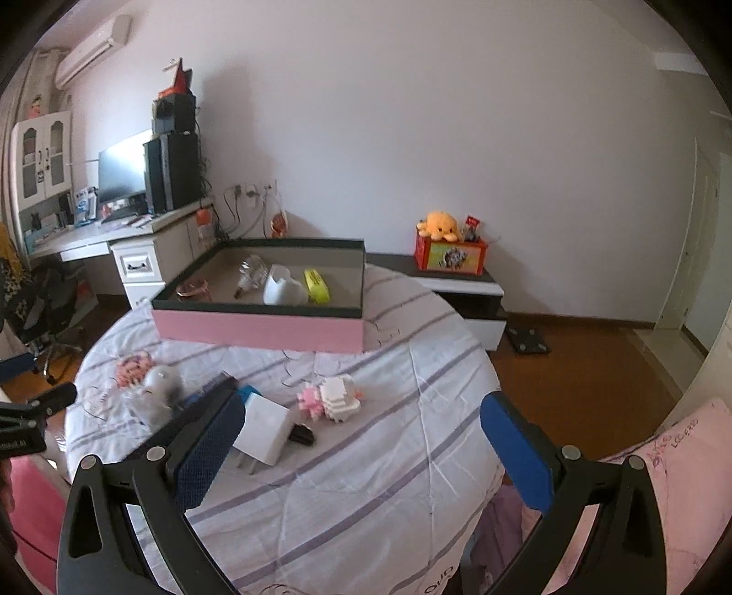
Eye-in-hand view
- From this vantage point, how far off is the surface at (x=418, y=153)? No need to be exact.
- 1.19 m
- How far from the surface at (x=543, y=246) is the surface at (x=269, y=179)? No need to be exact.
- 1.59 m
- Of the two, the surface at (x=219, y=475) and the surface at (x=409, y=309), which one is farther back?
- the surface at (x=409, y=309)
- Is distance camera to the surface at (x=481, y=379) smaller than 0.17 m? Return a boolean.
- false
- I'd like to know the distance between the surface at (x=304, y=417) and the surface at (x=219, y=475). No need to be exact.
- 0.09 m
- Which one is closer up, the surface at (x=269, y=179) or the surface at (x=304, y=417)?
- the surface at (x=304, y=417)
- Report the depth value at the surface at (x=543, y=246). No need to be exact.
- 1.40 m
